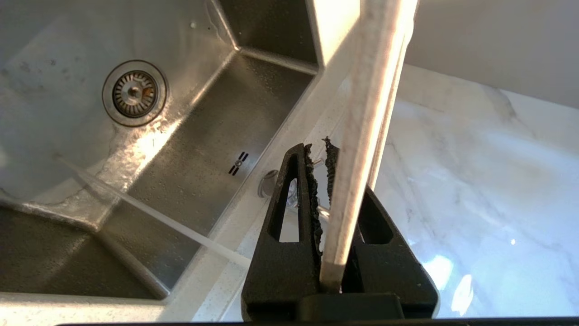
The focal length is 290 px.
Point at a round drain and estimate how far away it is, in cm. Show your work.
Location: (135, 86)
Endpoints: (111, 117), (158, 69)
Size in the image = sqrt((158 - 111)**2 + (117 - 69)**2) = 67 px
Actual size ~ 11.5 cm
Depth = focal length * actual size / size in the image = 290 * 11.5 / 67 = 49.8 cm
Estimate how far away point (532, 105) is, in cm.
57.8
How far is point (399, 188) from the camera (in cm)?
55.8
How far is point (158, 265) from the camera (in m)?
0.482
